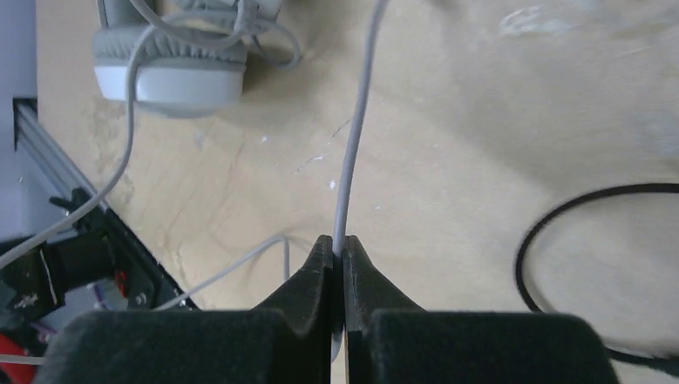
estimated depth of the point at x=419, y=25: 214 mm.
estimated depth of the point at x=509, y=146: 200 mm.
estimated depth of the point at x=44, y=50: 494 mm.
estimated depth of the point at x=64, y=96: 490 mm.
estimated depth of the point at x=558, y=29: 177 mm.
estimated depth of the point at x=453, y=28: 204 mm.
